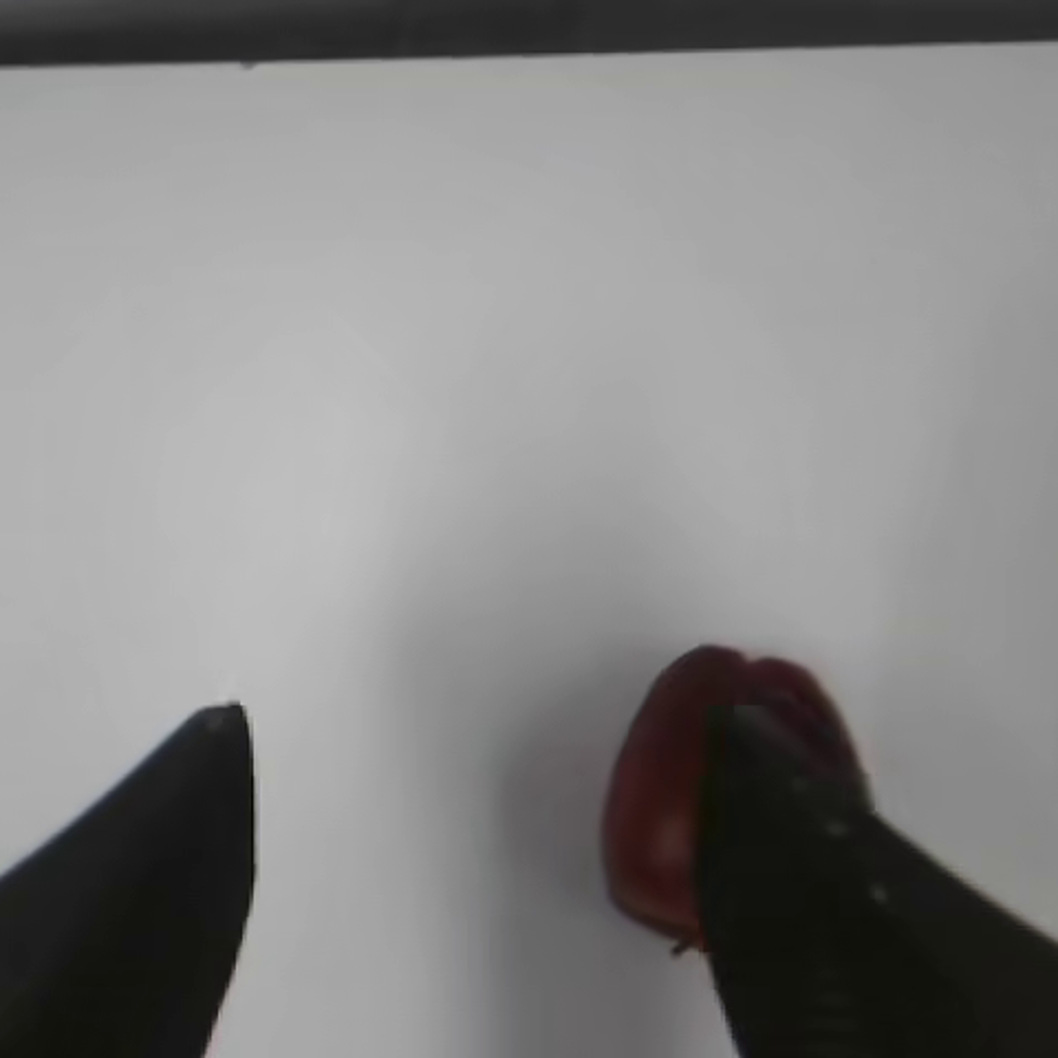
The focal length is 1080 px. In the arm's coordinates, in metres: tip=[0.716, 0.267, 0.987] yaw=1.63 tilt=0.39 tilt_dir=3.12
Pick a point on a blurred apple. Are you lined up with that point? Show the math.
Blurred apple: pixel (673, 772)
Going straight down, the gripper lands at: (443, 627)
Gap right in the picture: about 0.060 m
Gap up in the picture: about -0.033 m
Picture right, in the arm's axes = (cos(yaw), sin(yaw)) = (cos(1.63), sin(1.63)) = (-0.059, 0.998)
Picture up, in the arm's axes = (-sin(yaw), cos(yaw)) = (-0.998, -0.059)
Move = gap right * picture right + gap up * picture up = 0.060 * (-0.059, 0.998) + (-0.033) * (-0.998, -0.059) = (0.029, 0.062) m
Target = tip + move = (0.716, 0.267) + (0.029, 0.062) = (0.745, 0.329) m
Length of the move = sqrt(0.029^2 + 0.062^2) = 0.068 m
Lined up (within 0.02 m)? 0.068 >= 0.02, so no
